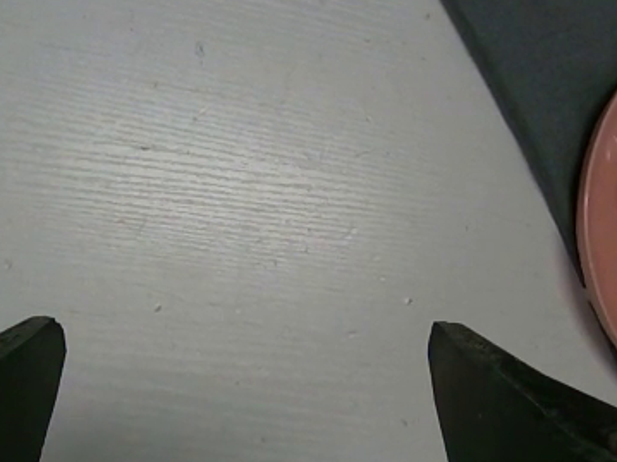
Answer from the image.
How far from the camera would you say point (516,418) is? Use a full sentence. Answer: The distance from the camera to point (516,418) is 4.0 in.
How far from the camera would you say point (518,205) is? Use a full sentence. Answer: The distance from the camera to point (518,205) is 13.2 in.
How far from the camera would you say point (66,48) is? Use a full sentence. Answer: The distance from the camera to point (66,48) is 11.3 in.
How far from the camera would you say point (377,200) is? Use a full sentence. Answer: The distance from the camera to point (377,200) is 12.5 in.
How far from the camera would you say point (356,243) is? Use a full sentence. Answer: The distance from the camera to point (356,243) is 12.3 in.
How far from the camera would you say point (42,285) is? Use a full sentence. Answer: The distance from the camera to point (42,285) is 10.8 in.
